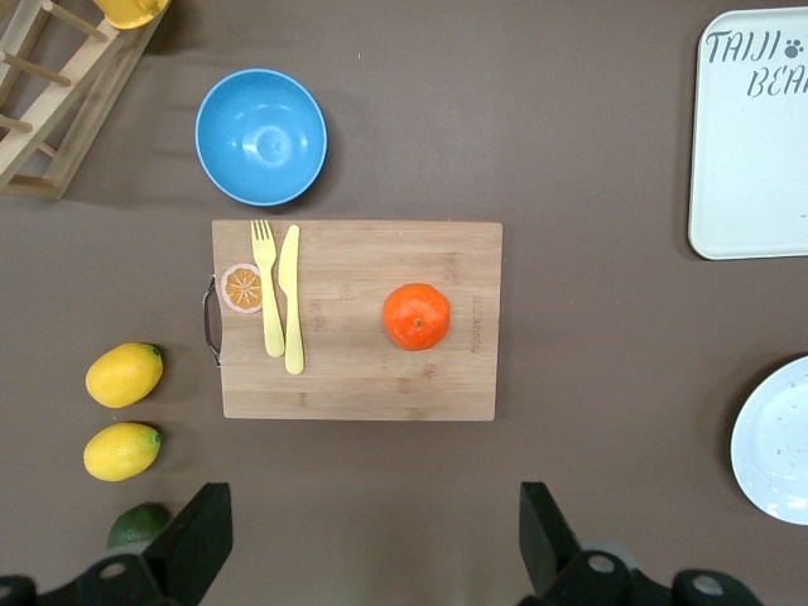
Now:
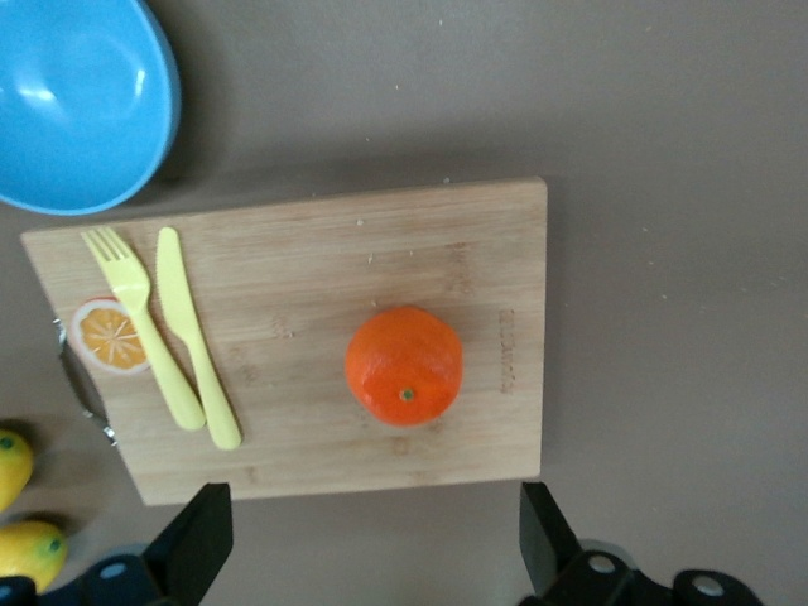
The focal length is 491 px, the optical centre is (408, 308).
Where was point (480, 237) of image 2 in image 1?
[465, 250]
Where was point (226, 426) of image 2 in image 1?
[296, 357]
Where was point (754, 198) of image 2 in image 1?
[616, 247]
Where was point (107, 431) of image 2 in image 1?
[216, 356]
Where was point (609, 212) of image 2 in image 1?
[537, 247]
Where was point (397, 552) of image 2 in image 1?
[390, 484]
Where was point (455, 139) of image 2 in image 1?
[455, 198]
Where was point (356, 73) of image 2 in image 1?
[408, 160]
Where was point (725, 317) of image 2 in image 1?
[607, 319]
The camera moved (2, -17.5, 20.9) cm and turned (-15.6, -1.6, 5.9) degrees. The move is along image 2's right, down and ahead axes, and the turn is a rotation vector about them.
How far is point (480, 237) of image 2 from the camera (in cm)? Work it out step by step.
Same point in image 1: (465, 250)
Lens distortion: small
With the camera's turn undone = (465, 250) rotated by (15.6, 1.6, -5.9) degrees = (470, 99)
Disparity in y = 99 - 237 = -138 px
Pixels from centre = 99 - 308 = -209 px
Depth = (focal length * move down - pixels from centre * move ahead) / disparity = (491 * (-17.5) - (-209) * 20.9) / (-138) = (-8592.5 - (-4368.1)) / (-138) = -4224.4 / (-138) = 30.6 cm
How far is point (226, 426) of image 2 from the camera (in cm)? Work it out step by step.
Same point in image 1: (296, 357)
Lens distortion: small
With the camera's turn undone = (296, 357) rotated by (15.6, 1.6, -5.9) degrees = (308, 233)
Disparity in y = 233 - 426 = -193 px
Pixels from centre = 233 - 308 = -75 px
Depth = (focal length * move down - pixels from centre * move ahead) / disparity = (491 * (-17.5) - (-75) * 20.9) / (-193) = (-8592.5 - (-1567.5)) / (-193) = -7025 / (-193) = 36.4 cm
